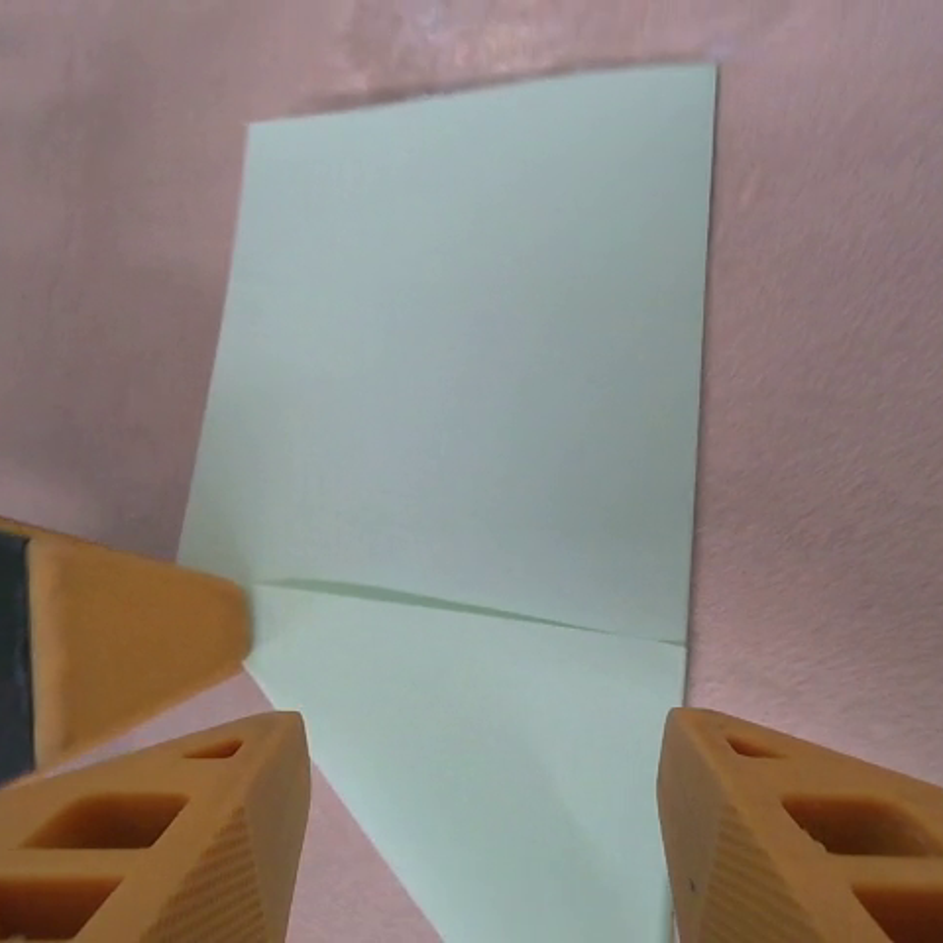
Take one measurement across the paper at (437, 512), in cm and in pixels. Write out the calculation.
True size ≈ 17.2 cm
Endpoints: (418, 902), (459, 94)
Size in pixels = √((459 − 418)² + (902 − 94)²) = 809 px
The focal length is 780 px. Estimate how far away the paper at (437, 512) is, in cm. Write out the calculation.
Distance from the camera = focal length × true size ÷ size in pixels = 780 × 17.2 ÷ 809 = 16.6 cm
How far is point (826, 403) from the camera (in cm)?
12.3
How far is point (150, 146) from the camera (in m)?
0.223
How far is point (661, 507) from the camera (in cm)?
13.7
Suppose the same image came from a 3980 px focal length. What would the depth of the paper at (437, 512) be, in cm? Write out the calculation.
Distance from the camera = focal length × true size ÷ size in pixels = 3980 × 17.2 ÷ 809 = 84.6 cm
